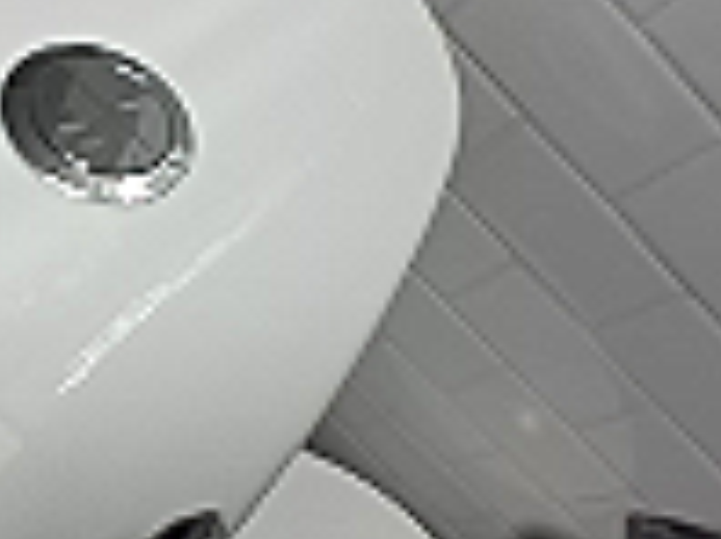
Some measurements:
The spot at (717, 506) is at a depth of 51.4 cm.
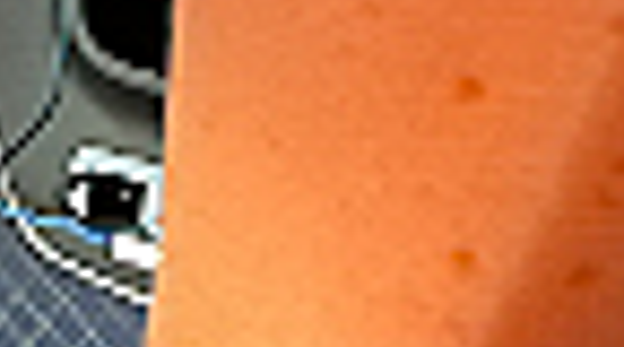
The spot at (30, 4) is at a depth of 48.1 cm.
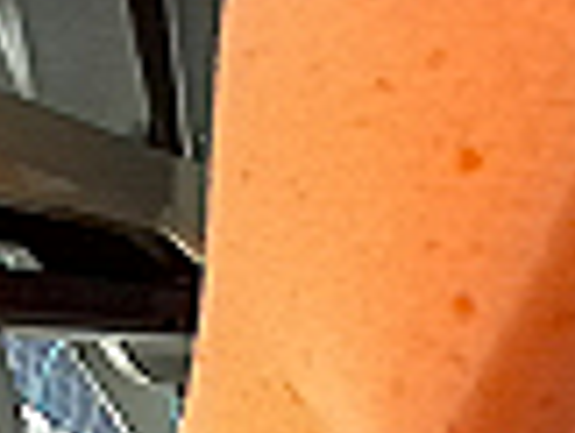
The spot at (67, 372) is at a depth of 113.8 cm.
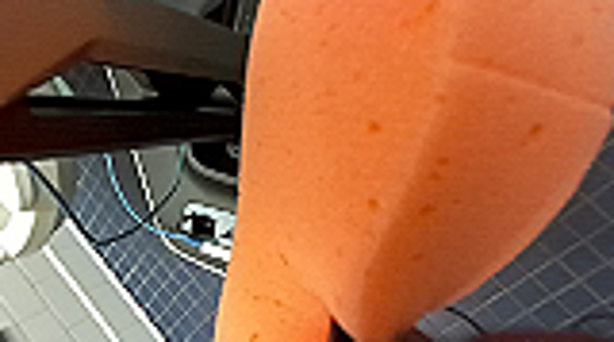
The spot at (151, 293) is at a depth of 100.1 cm.
